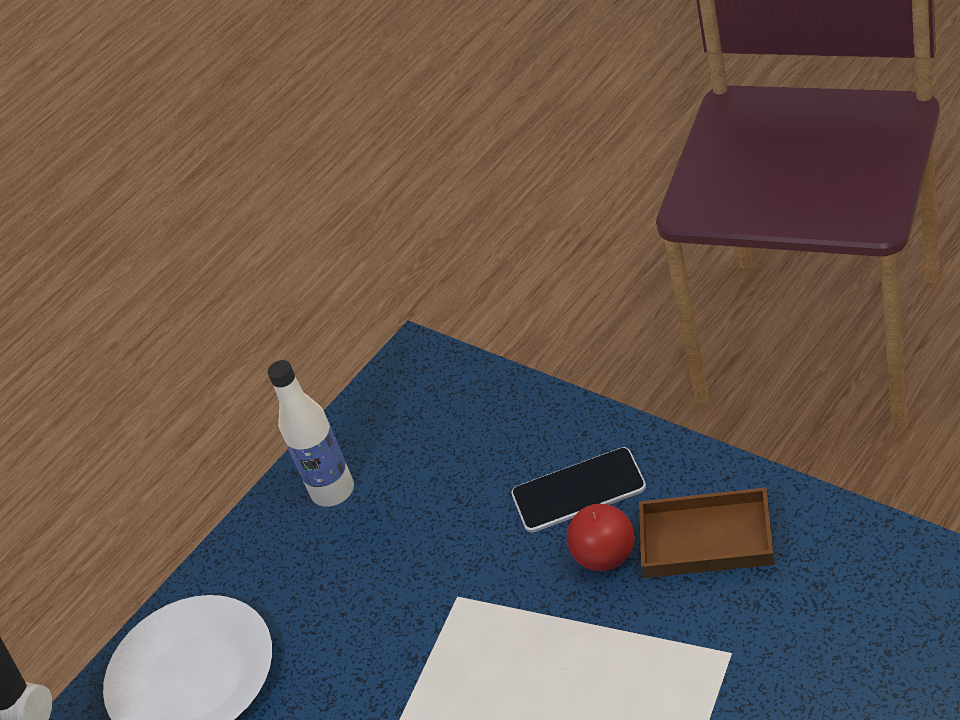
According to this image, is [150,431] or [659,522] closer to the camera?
[659,522]

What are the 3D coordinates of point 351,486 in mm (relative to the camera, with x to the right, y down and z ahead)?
(-168, 165, 2190)

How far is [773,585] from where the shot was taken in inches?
76.63

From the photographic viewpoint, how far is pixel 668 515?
80.60 inches

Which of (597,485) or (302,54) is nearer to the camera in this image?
(597,485)

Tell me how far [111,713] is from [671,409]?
1.551 m

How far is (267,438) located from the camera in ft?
11.378

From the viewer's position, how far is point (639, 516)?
79.96 inches

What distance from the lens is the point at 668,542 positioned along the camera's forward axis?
201.9 cm

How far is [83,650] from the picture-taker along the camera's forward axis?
3.183 meters

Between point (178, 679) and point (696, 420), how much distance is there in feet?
4.807

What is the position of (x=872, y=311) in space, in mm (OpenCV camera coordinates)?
(782, -97, 3341)

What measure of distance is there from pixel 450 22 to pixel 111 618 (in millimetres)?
1909

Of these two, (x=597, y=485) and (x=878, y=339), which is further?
(x=878, y=339)

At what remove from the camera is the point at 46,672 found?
3.166 meters

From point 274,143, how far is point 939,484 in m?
1.934

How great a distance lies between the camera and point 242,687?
200.2 cm
